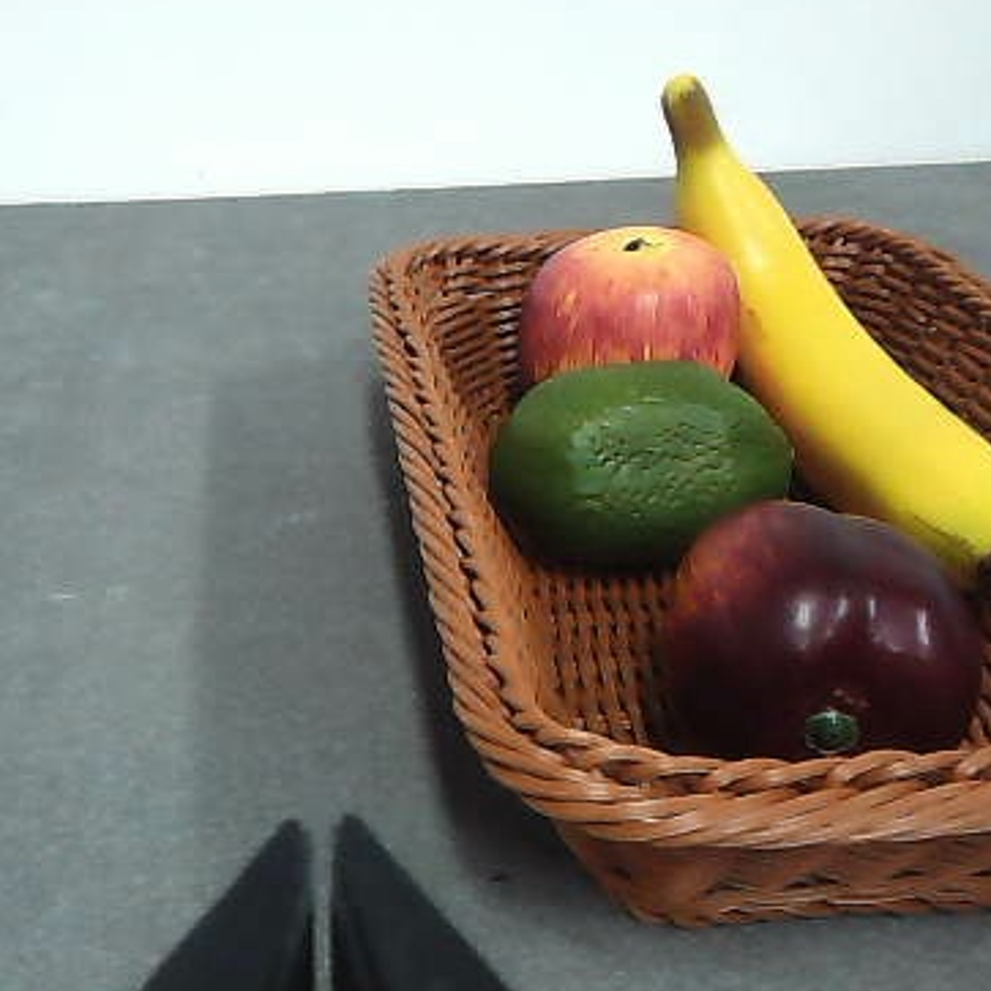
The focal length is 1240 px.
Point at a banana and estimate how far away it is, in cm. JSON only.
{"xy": [836, 367], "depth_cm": 36.9}
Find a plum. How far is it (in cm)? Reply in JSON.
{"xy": [820, 629], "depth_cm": 25.4}
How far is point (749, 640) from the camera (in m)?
0.26
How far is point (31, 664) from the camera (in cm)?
34.3
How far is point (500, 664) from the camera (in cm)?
23.8
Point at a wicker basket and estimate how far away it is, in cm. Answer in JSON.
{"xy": [713, 817], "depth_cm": 20.8}
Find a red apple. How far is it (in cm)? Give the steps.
Position in the image: (632, 304)
Edge pixels: (521, 306), (739, 299)
Size in pixels = √((739 - 521)² + (306 - 299)²) = 218 px
Physical size ≈ 6.6 cm
Distance from the camera = focal length × physical size / size in pixels = 1240 × 6.6 / 218 = 37.5 cm
